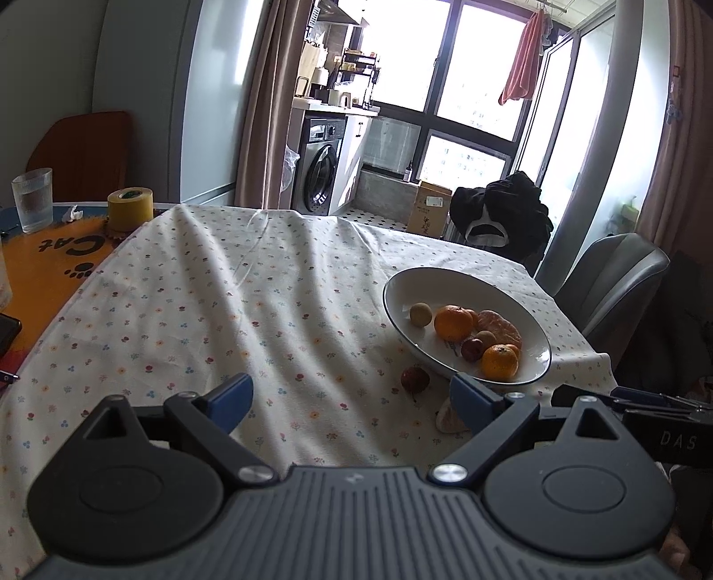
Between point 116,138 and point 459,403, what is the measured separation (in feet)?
3.751

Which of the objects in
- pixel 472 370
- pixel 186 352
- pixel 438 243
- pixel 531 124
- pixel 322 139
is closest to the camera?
pixel 186 352

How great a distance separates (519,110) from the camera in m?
2.215

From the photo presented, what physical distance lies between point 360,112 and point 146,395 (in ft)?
7.823

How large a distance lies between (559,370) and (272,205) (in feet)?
4.302

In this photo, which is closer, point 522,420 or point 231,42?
point 522,420

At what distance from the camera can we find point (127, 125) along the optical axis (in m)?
0.767

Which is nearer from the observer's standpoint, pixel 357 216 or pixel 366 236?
pixel 366 236

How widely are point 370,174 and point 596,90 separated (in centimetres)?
205.8

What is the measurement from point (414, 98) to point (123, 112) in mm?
2455

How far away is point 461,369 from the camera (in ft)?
1.068

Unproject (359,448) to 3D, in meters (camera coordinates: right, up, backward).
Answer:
(0.006, -0.114, -0.232)

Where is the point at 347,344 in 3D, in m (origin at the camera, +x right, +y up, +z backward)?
(-0.005, -0.046, -0.321)

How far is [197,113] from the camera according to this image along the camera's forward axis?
0.825 metres

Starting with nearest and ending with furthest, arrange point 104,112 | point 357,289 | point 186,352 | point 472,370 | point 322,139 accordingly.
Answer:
point 186,352 < point 472,370 < point 357,289 < point 104,112 < point 322,139

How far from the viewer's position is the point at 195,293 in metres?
0.339

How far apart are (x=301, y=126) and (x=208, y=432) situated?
5.540 feet

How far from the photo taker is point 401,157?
2826mm

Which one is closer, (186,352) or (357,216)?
(186,352)

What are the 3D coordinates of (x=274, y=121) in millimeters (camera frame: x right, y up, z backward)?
(-309, 699, -1159)

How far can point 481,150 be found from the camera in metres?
2.539

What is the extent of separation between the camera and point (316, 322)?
0.341 meters

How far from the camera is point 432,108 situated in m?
2.465
